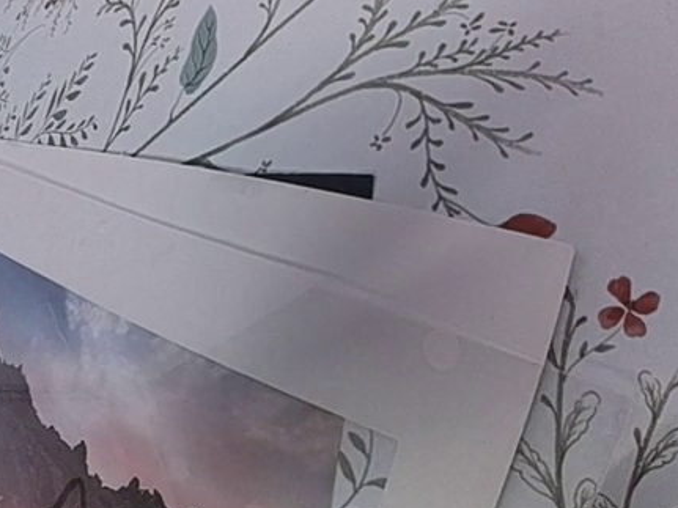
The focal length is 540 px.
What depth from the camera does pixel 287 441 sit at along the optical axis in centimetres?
12.7

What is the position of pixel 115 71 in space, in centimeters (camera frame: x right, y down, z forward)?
(-8.4, -7.0, 18.4)

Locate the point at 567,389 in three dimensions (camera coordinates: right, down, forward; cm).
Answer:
(4.6, 2.7, 9.8)

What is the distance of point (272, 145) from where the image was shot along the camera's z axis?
0.141 meters

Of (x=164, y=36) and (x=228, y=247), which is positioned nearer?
(x=228, y=247)

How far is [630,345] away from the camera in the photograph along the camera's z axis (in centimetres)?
9.4

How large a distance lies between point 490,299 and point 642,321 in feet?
0.106

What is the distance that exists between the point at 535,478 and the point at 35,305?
0.613 feet

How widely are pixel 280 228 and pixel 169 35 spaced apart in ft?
0.297

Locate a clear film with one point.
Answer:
(578, 433)

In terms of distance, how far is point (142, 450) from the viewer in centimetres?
14.9

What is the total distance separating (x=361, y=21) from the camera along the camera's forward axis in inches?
5.26

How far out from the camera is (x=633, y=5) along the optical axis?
0.100 metres

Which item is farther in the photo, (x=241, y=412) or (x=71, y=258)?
(x=71, y=258)

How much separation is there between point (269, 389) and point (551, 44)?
0.350ft

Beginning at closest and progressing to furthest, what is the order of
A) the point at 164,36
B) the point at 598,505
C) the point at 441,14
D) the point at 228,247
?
the point at 598,505
the point at 441,14
the point at 228,247
the point at 164,36

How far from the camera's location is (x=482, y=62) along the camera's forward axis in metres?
0.116

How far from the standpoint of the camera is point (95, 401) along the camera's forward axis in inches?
6.42
